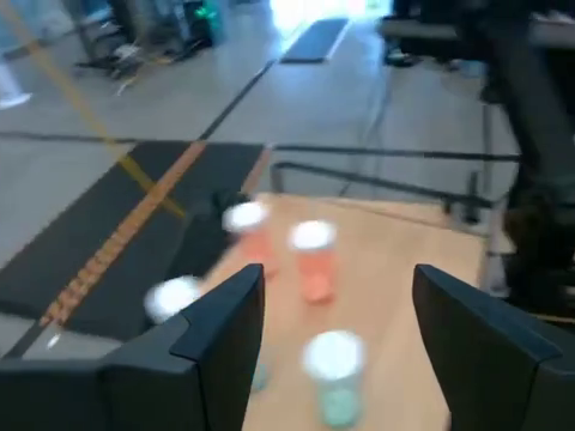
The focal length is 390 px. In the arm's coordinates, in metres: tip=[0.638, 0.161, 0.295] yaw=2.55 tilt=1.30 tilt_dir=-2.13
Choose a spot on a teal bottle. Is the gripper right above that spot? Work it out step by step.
Teal bottle: pixel (334, 378)
Spot straight below the gripper: below the picture
Offset right in the picture ~ -0.005 m
Offset up in the picture ~ 0.024 m
Picture right, in the arm's axes = (cos(yaw), sin(yaw)) = (cos(2.55), sin(2.55)) = (-0.830, 0.558)
Picture up, in the arm's axes = (-sin(yaw), cos(yaw)) = (-0.558, -0.830)
Move = offset right * picture right + offset up * picture up = -0.005 * (-0.830, 0.558) + 0.024 * (-0.558, -0.830) = (-0.009, -0.023) m
New position = tip + move = (0.638, 0.161) + (-0.009, -0.023) = (0.629, 0.138) m
Distance to move = sqrt((-0.009)**2 + (-0.023)**2) = 0.025 m
Lined up (within 0.02 m)? 0.025 >= 0.02, so no
